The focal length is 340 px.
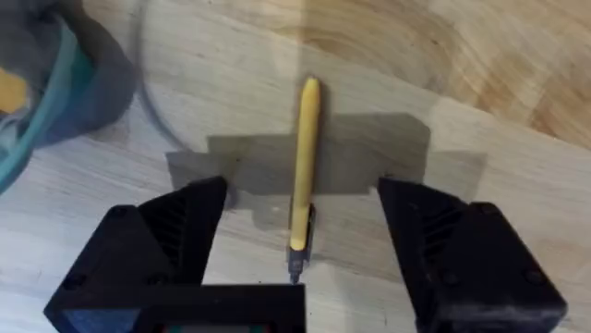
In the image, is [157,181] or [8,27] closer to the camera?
[8,27]

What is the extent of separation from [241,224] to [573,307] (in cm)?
26.4

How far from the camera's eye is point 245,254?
0.239 m

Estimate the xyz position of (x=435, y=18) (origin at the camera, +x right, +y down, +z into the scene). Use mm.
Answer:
(64, -68, 160)

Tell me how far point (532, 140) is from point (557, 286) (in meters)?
0.135

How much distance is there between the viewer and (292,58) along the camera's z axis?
170 millimetres

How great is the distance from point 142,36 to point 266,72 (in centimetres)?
6.3

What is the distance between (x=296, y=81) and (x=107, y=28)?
0.314ft

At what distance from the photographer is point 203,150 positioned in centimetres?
19.7

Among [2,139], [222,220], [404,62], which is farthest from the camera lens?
[222,220]

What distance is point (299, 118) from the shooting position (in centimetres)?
18.2

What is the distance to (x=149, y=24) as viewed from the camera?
0.534ft

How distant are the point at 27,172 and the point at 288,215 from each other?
163 millimetres

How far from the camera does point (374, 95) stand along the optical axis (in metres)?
0.179

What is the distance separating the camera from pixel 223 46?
168 millimetres

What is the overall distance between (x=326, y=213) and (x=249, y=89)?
3.69 inches

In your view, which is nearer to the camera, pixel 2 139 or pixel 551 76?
pixel 2 139

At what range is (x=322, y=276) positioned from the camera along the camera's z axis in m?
0.249

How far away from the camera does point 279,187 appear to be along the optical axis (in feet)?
0.688

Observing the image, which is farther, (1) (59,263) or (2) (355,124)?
(1) (59,263)

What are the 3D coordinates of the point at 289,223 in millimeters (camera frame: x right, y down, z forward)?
(-7, 41, 224)

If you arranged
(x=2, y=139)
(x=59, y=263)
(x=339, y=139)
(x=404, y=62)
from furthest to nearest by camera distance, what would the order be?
(x=59, y=263)
(x=339, y=139)
(x=404, y=62)
(x=2, y=139)

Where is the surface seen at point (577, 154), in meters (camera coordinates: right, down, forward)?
(0.161, -0.004, 0.195)
